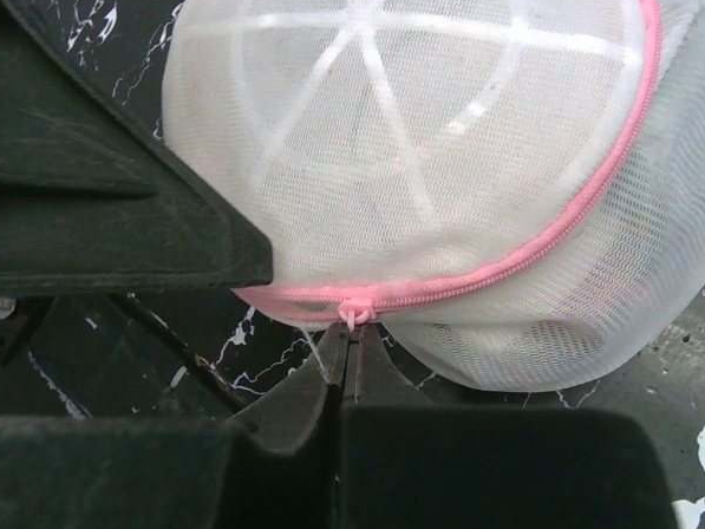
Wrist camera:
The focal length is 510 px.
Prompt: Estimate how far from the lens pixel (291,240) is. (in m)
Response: 0.142

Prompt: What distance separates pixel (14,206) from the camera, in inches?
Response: 4.5

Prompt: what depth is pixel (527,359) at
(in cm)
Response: 15.7

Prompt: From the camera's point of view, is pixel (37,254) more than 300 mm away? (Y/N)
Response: N

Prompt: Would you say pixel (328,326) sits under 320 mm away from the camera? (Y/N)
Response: Y

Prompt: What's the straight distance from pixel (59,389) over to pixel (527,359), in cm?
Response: 28.7

